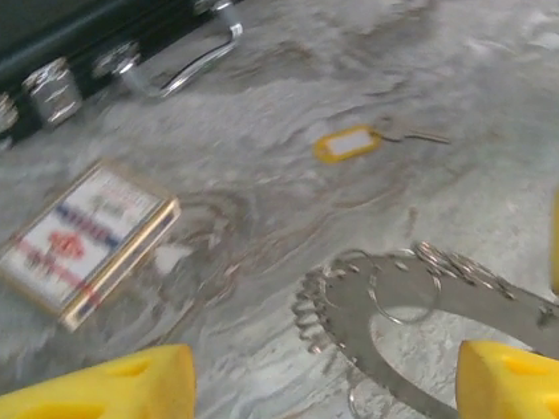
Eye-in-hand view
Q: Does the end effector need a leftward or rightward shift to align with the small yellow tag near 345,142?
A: right
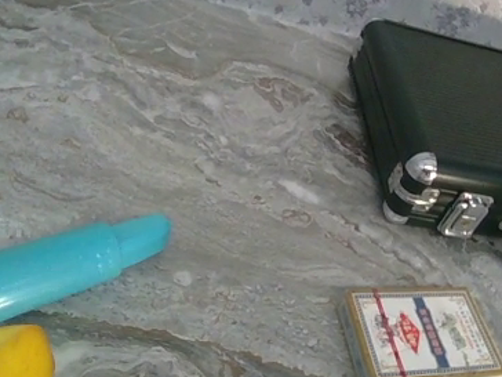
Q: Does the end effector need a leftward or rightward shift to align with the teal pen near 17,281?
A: left
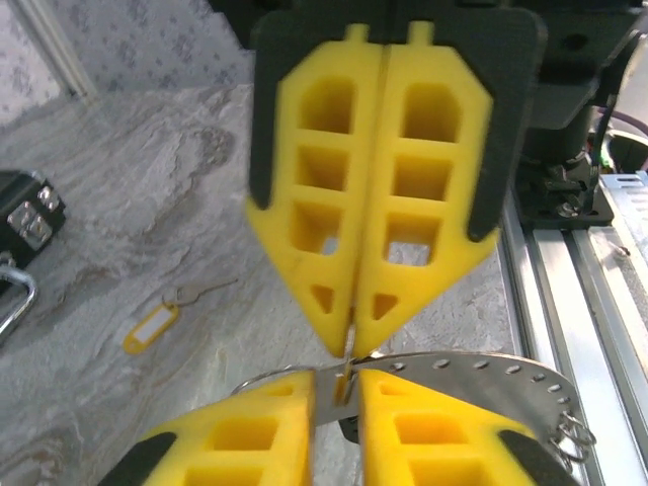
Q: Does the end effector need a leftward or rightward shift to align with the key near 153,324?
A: left
